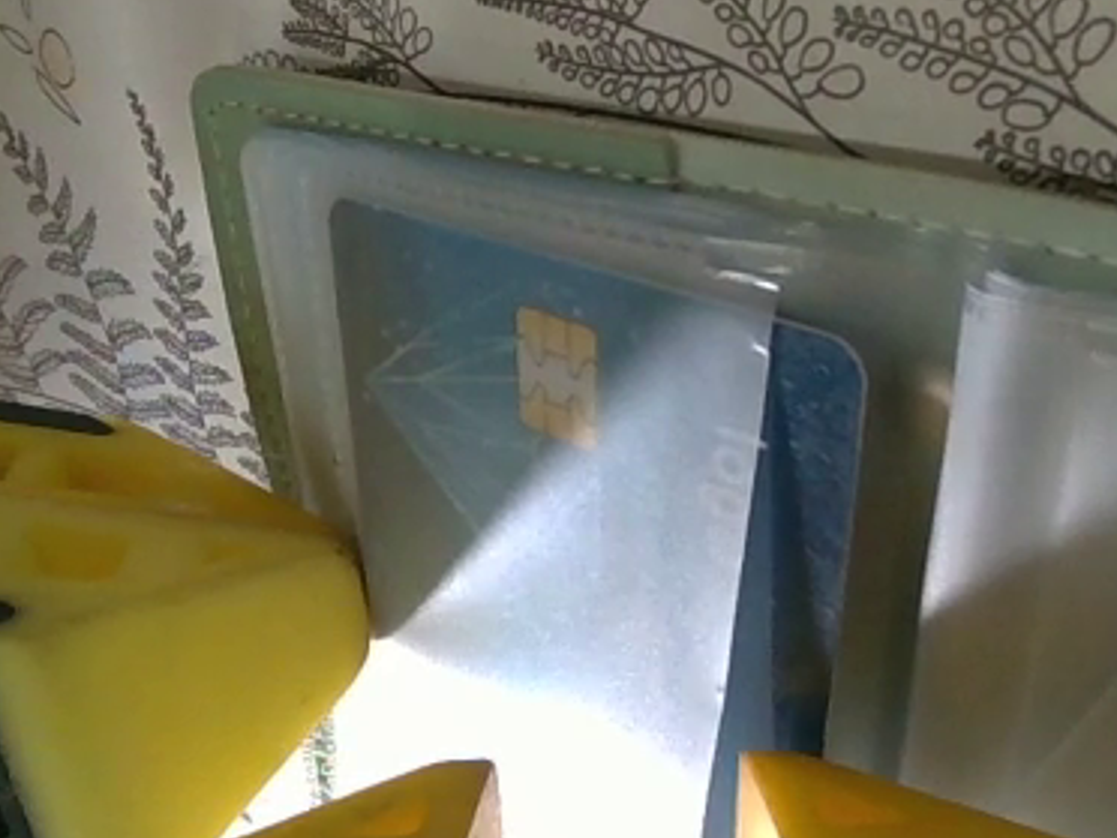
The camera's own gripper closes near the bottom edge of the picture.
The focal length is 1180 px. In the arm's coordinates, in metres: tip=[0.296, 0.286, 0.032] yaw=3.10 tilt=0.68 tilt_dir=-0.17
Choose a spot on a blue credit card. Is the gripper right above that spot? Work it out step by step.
Blue credit card: pixel (487, 343)
Going straight down, the gripper lands at: (716, 725)
Offset right in the image ~ -0.024 m
Offset up in the image ~ 0.031 m
Image right, in the arm's axes = (cos(yaw), sin(yaw)) = (cos(3.10), sin(3.10)) = (-0.999, 0.042)
Image up, in the arm's axes = (-sin(yaw), cos(yaw)) = (-0.042, -0.999)
Move = offset right * image right + offset up * image up = -0.024 * (-0.999, 0.042) + 0.031 * (-0.042, -0.999) = (0.023, -0.032) m
New position = tip + move = (0.296, 0.286) + (0.023, -0.032) = (0.319, 0.254) m
Length of the move = sqrt(0.023**2 + (-0.032)**2) = 0.039 m
Lined up (within 0.02 m)? 0.039 >= 0.02, so no
